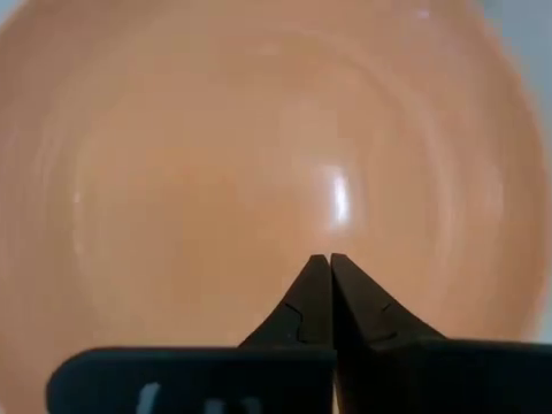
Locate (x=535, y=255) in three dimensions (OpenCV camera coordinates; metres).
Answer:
(0.117, 0.022, 0.166)

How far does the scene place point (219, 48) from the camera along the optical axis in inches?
6.46

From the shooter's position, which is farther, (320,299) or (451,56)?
(451,56)

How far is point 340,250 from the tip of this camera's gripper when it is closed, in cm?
6.0

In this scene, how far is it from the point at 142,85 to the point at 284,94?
62 mm

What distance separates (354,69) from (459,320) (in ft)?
0.399

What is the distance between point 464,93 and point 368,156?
0.052 meters

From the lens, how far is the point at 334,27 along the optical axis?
162 millimetres

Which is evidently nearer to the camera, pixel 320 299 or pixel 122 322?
pixel 320 299

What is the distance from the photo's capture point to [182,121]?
16.4 cm

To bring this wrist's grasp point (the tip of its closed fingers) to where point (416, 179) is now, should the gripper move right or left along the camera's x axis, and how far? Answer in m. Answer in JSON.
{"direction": "right", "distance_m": 0.051}

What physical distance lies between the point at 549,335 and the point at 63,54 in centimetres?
25.1

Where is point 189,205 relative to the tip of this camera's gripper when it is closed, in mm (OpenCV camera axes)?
(-50, -20, 55)

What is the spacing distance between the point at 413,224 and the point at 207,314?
9.9 cm

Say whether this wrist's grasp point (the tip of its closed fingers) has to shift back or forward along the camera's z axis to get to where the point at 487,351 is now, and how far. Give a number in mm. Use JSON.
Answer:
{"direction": "back", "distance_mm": 73}

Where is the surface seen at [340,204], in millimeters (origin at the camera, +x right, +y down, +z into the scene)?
(29, -1, 167)

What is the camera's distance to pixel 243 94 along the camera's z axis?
167 millimetres

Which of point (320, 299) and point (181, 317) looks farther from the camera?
point (181, 317)

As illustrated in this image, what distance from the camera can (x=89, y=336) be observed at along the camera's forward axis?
0.153 m

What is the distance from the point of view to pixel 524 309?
16.6cm

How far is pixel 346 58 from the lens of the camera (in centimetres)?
16.7

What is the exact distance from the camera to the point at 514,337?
6.54 inches

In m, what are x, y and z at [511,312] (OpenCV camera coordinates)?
(0.106, 0.047, 0.166)

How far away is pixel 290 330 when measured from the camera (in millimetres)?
65

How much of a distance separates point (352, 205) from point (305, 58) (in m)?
0.068
